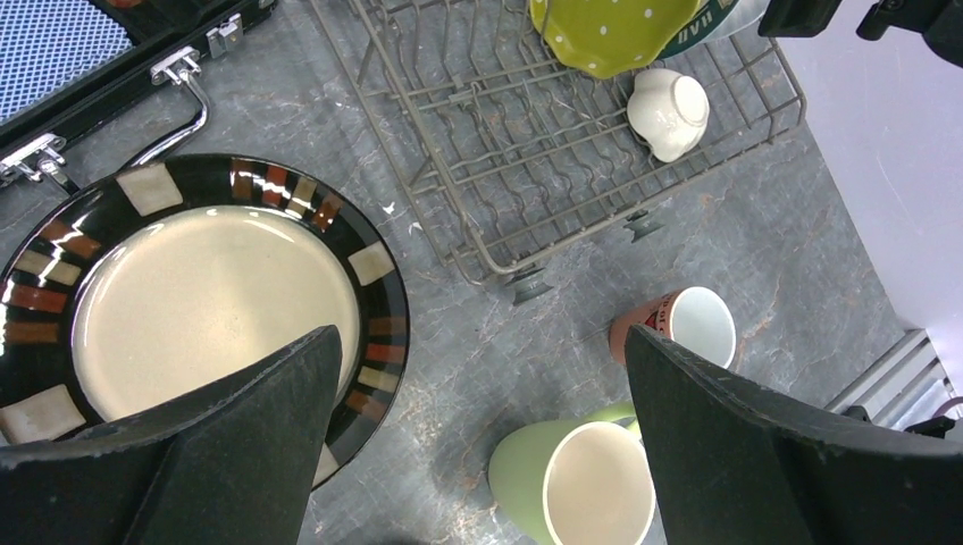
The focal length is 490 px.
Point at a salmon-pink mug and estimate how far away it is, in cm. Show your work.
Location: (687, 315)
Opposite edges: (614, 323), (734, 327)
Size in the image = sqrt((734 - 614)**2 + (327 - 323)**2) = 120 px
True size ~ 9.5 cm
Distance = focal length * true size / size in the image = 490 * 9.5 / 120 = 38.8 cm
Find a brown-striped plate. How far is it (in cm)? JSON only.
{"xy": [192, 182], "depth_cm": 30.8}
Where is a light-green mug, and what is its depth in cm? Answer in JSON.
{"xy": [570, 477], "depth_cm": 36.3}
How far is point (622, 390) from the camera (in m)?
0.436
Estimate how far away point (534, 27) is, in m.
0.488
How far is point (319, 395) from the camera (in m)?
0.129
